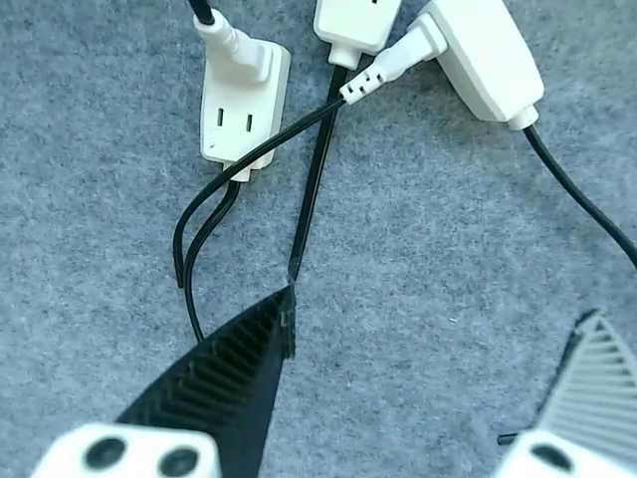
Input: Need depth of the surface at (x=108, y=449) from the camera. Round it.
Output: 3 in
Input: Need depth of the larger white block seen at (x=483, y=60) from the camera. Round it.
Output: 6 in
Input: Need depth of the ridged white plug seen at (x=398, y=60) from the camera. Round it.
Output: 6 in
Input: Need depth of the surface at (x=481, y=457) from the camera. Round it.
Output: 9 in
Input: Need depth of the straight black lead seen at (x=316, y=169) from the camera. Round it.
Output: 7 in
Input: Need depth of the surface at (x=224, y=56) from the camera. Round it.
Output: 6 in
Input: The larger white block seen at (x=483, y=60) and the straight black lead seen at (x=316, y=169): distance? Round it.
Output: 3 in
